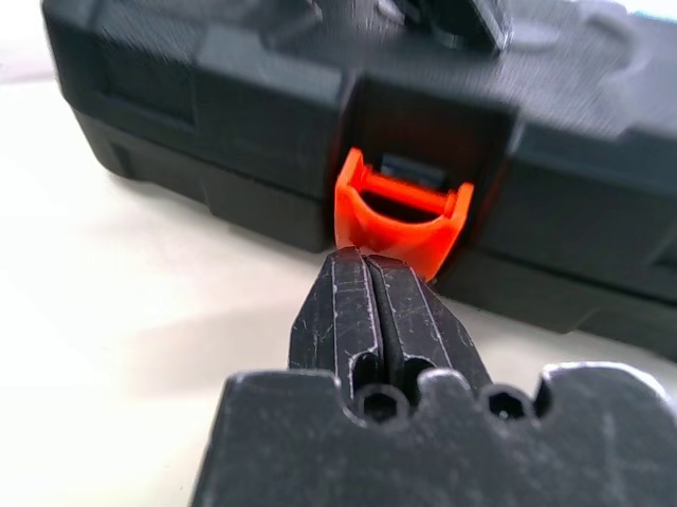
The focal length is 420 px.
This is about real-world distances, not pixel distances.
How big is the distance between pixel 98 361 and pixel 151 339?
1.3cm

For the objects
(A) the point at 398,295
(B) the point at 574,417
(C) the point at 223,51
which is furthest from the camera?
(C) the point at 223,51

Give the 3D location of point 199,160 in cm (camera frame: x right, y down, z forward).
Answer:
(-3.8, -2.5, 11.8)

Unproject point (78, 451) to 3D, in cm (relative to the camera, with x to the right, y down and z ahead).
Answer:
(-5.5, 4.4, 8.8)

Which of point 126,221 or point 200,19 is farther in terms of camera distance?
point 126,221

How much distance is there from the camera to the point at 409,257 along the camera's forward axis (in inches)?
3.84

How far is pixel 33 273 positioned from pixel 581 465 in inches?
5.32

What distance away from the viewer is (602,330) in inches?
4.52

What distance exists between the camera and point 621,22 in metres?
0.143

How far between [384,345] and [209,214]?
95 mm

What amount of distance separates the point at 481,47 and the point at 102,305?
0.125 m

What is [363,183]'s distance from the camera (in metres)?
0.101

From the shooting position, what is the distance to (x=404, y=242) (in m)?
0.096

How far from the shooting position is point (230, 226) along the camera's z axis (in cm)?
13.8

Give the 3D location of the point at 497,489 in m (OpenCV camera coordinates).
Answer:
(0.015, 0.023, 0.039)

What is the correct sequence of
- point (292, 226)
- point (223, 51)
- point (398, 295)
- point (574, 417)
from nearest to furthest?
point (574, 417), point (398, 295), point (223, 51), point (292, 226)

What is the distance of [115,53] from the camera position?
0.350 feet

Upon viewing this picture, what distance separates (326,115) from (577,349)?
9.4 cm

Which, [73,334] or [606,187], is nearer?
[606,187]

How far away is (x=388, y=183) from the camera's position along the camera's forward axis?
0.328ft

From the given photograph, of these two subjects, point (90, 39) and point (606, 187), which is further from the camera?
point (90, 39)

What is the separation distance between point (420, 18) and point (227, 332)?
0.101 metres

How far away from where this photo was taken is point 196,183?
0.419ft
